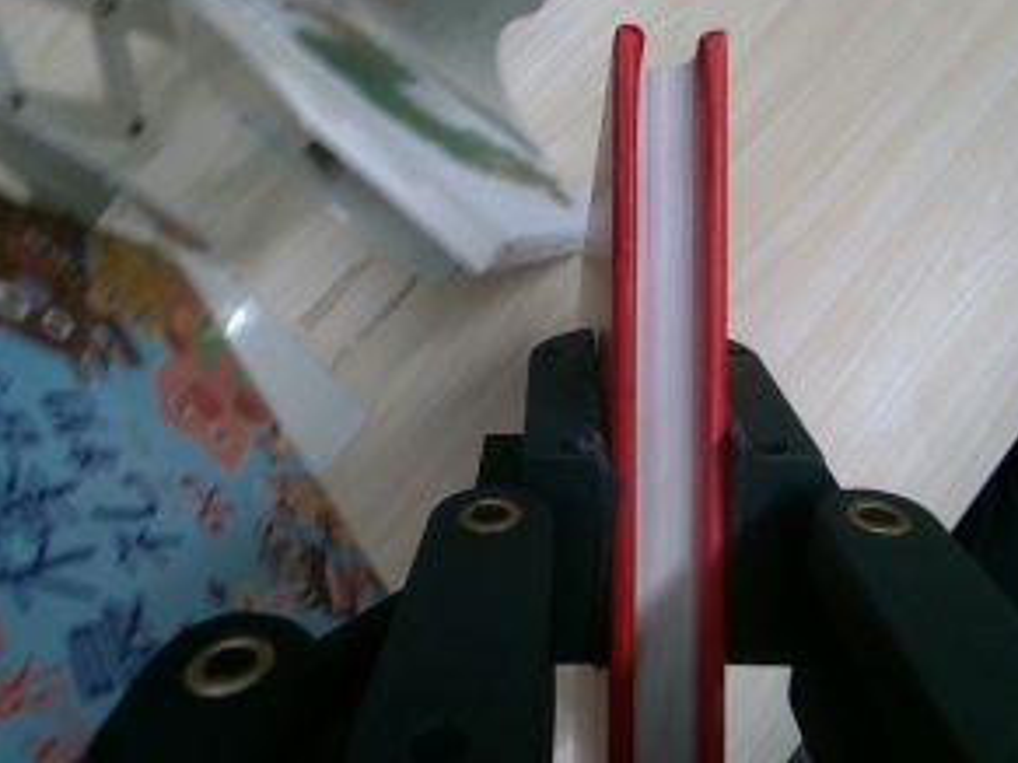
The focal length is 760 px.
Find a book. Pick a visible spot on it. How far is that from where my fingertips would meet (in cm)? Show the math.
Where the fingertips would meet: pixel (634, 393), depth ≈ 11.4 cm
Book: pixel (655, 243), depth ≈ 9.0 cm
Ahead = object depth - fingertip depth = 9.0 - 11.4 = -2.4 cm
Right of the fingertips ≈ 0.1 cm
Down from the fingertips ≈ -1.9 cm
Straight-line distance = sqrt(ahead^2 + right^2 + down^2) = sqrt((-2.4)^2 + 0.1^2 + (-1.9)^2) = 3.1 cm
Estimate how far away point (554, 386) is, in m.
0.096
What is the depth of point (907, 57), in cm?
39.9
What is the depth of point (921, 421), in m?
0.355
